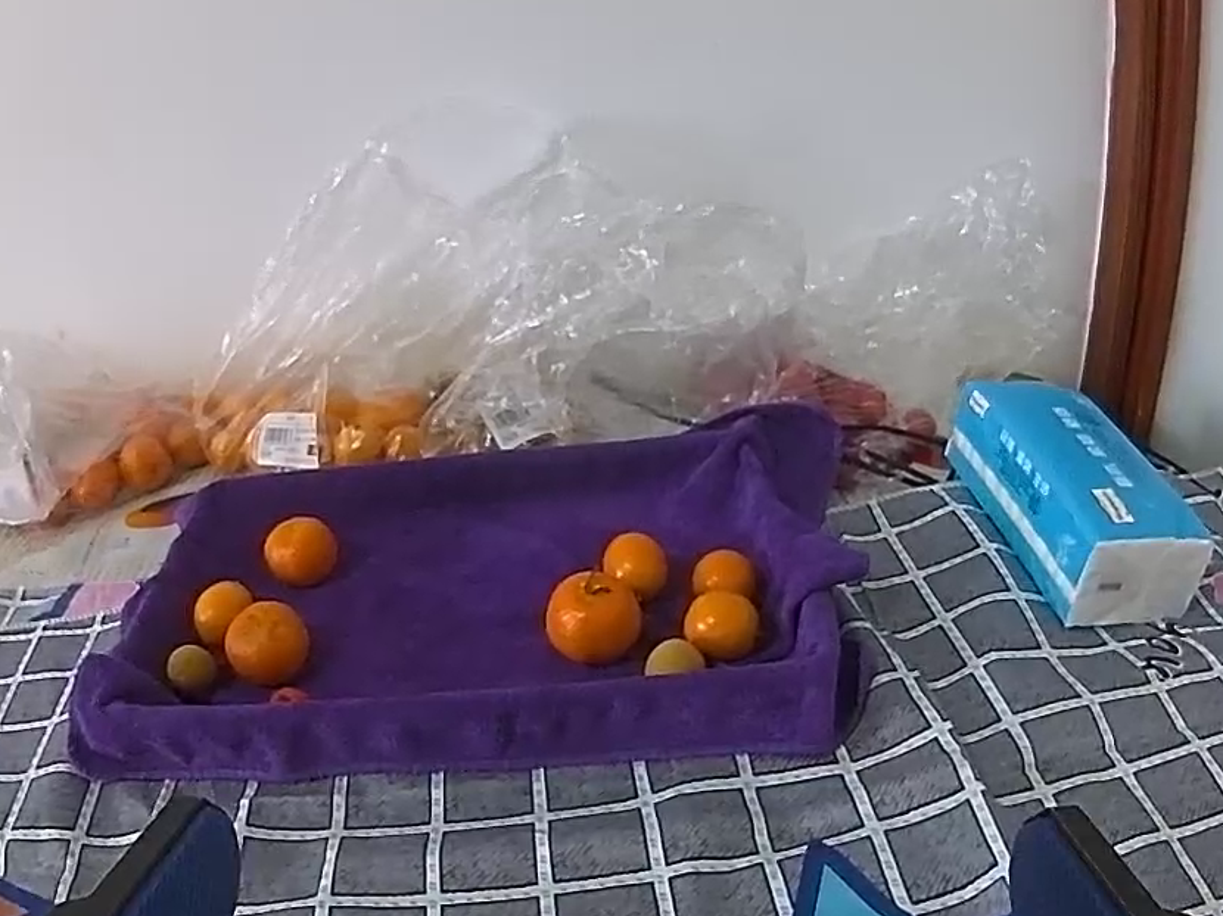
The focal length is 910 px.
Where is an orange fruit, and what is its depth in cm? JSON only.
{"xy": [588, 617], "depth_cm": 40.3}
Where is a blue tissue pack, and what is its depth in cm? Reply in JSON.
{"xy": [1111, 545], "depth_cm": 38.3}
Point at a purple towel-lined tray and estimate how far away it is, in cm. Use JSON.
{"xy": [432, 664], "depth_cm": 42.5}
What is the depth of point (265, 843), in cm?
33.9
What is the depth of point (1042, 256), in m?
0.54
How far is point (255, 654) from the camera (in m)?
0.40
